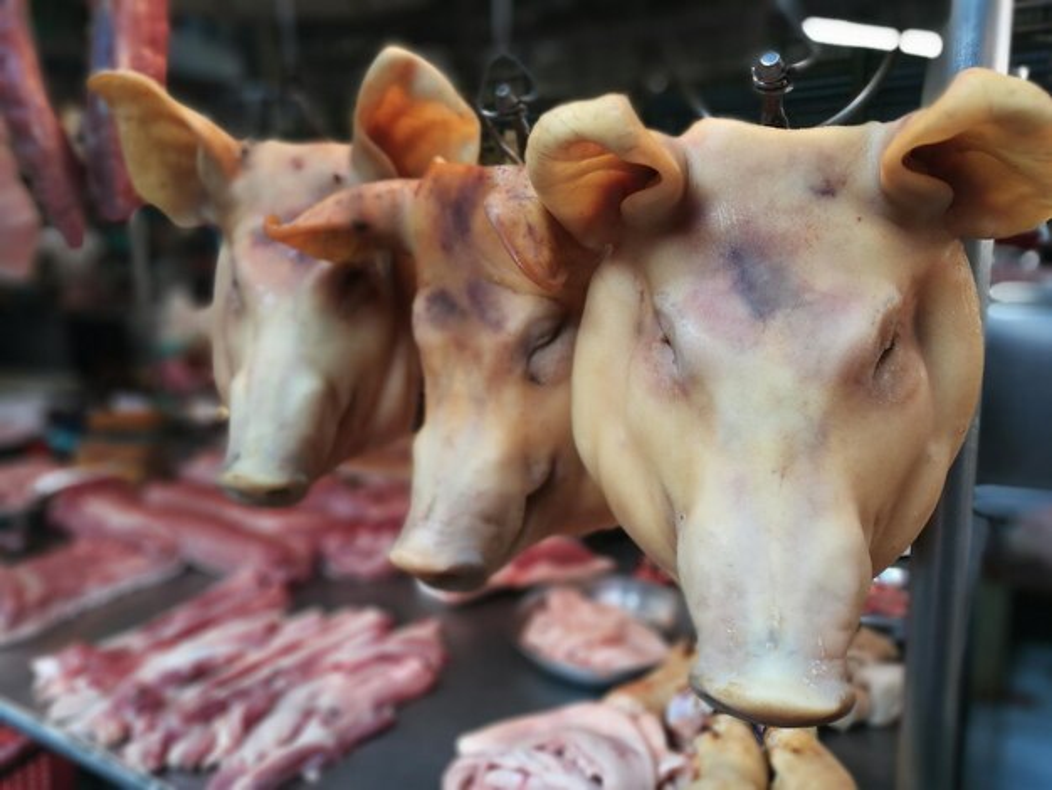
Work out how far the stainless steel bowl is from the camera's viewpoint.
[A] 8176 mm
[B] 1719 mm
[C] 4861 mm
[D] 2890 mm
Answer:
B
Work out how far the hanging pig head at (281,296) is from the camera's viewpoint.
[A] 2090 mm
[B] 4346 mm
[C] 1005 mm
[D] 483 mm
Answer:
C
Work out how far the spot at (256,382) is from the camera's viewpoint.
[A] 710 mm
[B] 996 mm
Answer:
B
